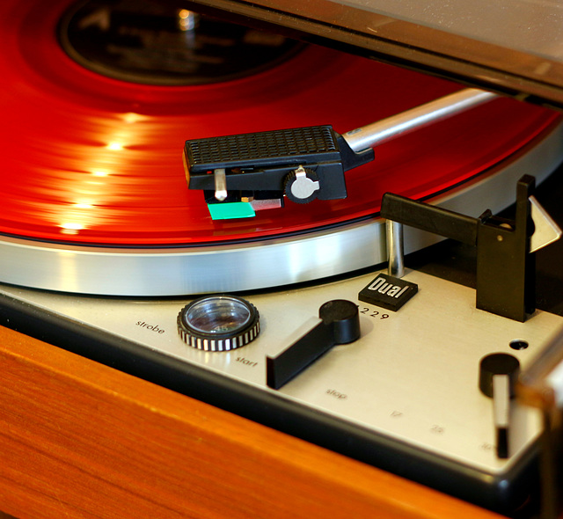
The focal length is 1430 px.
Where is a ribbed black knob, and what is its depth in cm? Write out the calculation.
Position in the image: (218, 323)
Endpoints: (178, 325), (259, 321)
Apparent span = sqrt((259 - 178)**2 + (325 - 321)**2) = 81 px
Real span ~ 2.7 cm
Depth = focal length * real span / apparent span = 1430 * 2.7 / 81 = 47.7 cm
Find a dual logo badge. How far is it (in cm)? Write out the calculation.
Position in the image: (388, 292)
Endpoints: (358, 294), (417, 290)
Apparent span = sqrt((417 - 358)**2 + (294 - 290)**2) = 59 px
Real span ~ 2.0 cm
Depth = focal length * real span / apparent span = 1430 * 2.0 / 59 = 48.5 cm
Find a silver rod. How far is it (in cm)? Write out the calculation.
Position in the image: (416, 118)
Endpoints: (347, 142), (492, 93)
Apparent span = sqrt((492 - 347)**2 + (142 - 93)**2) = 153 px
Real span ~ 5.4 cm
Depth = focal length * real span / apparent span = 1430 * 5.4 / 153 = 50.5 cm
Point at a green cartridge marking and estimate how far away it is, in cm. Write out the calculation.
Position in the image: (231, 210)
Endpoints: (209, 210), (253, 210)
Apparent span = 253 - 209 = 44 px
Real span ~ 1.5 cm
Depth = focal length * real span / apparent span = 1430 * 1.5 / 44 = 48.8 cm
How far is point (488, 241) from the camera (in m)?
0.46
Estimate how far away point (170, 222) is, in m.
0.50
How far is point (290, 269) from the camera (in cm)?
48.5
